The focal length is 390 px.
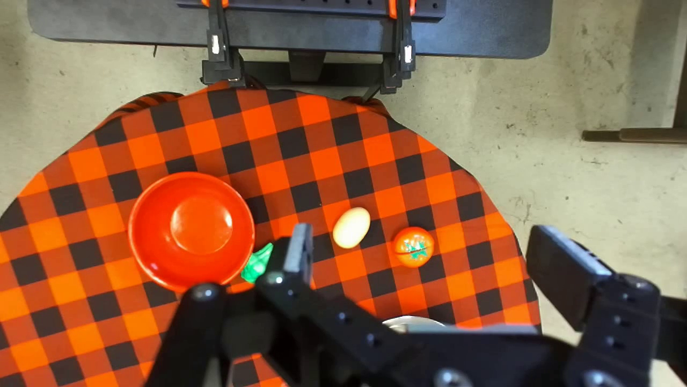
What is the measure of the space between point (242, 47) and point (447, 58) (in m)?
1.04

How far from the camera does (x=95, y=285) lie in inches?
23.13

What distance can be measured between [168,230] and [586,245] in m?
1.49

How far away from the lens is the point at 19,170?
1.23 metres

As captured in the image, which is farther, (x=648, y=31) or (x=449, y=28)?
(x=648, y=31)

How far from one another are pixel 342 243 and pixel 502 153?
103.4 centimetres

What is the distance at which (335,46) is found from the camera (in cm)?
46.3

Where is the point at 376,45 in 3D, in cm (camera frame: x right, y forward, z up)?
(4.0, 46.6, 17.6)

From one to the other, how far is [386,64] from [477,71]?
96.4cm

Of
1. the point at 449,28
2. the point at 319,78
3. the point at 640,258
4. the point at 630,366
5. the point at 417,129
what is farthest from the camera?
the point at 640,258

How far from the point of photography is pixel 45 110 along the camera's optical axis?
3.977 feet

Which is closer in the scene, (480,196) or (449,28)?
(449,28)

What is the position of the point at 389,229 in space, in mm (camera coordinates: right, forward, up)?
(73, 612, -55)

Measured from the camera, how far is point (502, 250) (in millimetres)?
630

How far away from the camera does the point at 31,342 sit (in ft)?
1.94

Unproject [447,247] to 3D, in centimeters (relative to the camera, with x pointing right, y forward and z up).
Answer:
(16.6, 62.2, -8.4)

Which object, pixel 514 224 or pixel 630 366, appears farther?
pixel 514 224

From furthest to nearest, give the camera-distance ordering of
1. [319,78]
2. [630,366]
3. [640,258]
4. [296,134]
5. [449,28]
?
[640,258]
[319,78]
[296,134]
[449,28]
[630,366]

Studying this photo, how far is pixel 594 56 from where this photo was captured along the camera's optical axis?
1.39 metres

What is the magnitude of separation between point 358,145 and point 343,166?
1.48 inches

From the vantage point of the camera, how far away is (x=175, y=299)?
1.975 feet

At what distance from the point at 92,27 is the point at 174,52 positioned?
0.86m

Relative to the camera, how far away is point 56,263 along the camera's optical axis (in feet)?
1.90
